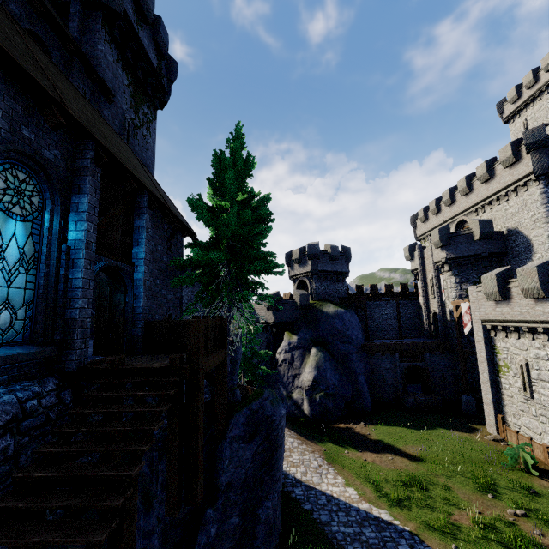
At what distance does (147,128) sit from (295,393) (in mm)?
24313

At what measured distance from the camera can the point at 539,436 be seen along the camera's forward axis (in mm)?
16797

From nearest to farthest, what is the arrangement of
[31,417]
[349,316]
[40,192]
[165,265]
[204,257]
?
[31,417], [40,192], [204,257], [165,265], [349,316]

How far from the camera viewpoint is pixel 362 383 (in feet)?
86.3

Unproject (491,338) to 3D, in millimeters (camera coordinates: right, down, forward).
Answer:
(16077, 4744, 20375)

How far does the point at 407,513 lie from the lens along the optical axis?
12617mm

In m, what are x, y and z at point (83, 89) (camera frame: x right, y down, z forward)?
(-8.12, -7.86, 11.67)

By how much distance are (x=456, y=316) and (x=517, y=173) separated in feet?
44.5

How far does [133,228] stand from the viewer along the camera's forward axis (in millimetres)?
9984

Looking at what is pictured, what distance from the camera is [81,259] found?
22.2 feet

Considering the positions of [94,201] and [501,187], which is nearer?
[94,201]

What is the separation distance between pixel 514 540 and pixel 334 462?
27.5 feet

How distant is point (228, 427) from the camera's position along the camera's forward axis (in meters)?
9.09

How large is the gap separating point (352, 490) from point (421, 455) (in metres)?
5.85

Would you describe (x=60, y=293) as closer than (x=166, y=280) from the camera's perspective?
Yes

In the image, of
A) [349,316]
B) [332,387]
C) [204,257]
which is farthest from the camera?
[349,316]

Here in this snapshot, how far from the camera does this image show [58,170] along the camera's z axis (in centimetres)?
664

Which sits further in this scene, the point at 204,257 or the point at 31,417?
the point at 204,257

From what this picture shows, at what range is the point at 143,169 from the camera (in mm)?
12586

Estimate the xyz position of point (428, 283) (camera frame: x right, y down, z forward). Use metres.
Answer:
(18.16, 1.06, 32.38)

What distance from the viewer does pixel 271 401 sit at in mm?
10594

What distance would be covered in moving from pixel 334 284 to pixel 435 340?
483 inches

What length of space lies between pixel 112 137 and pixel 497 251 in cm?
3145
